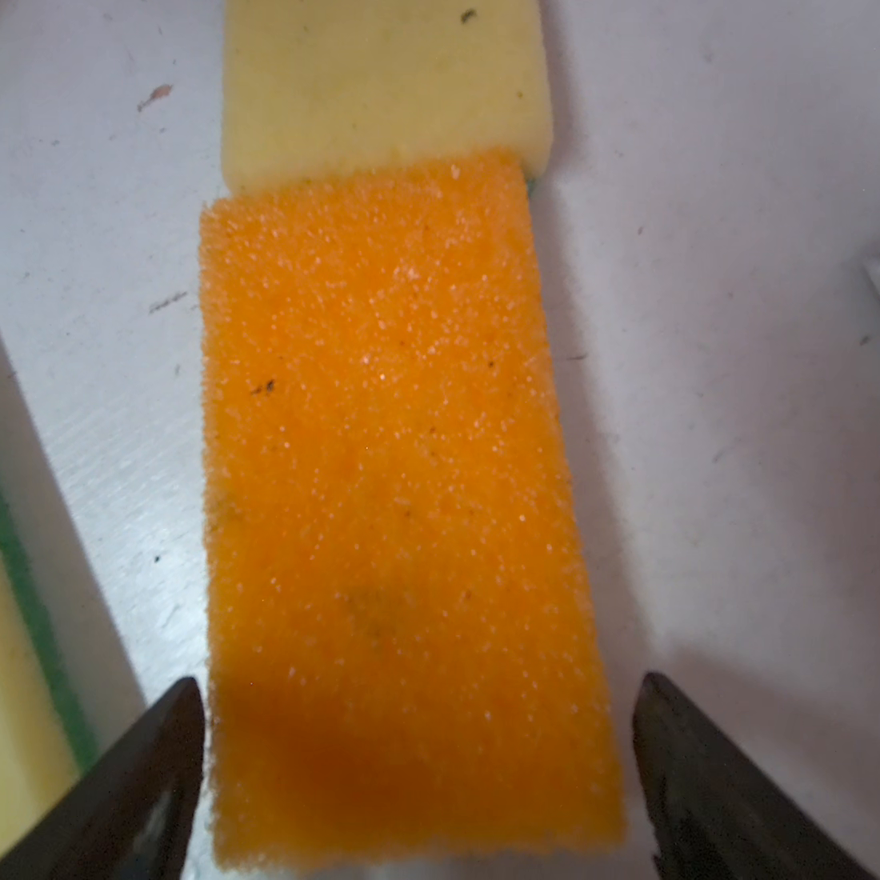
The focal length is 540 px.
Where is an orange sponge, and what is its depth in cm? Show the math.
Location: (412, 725)
Endpoints: (208, 522), (570, 498)
Size in pixels = sqrt((570 - 208)^2 + (522 - 498)^2) = 363 px
True size ≈ 6.5 cm
Depth = focal length * true size / size in pixels = 540 * 6.5 / 363 = 9.7 cm
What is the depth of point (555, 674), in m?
0.088
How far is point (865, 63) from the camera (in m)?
0.126
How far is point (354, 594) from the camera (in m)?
0.093
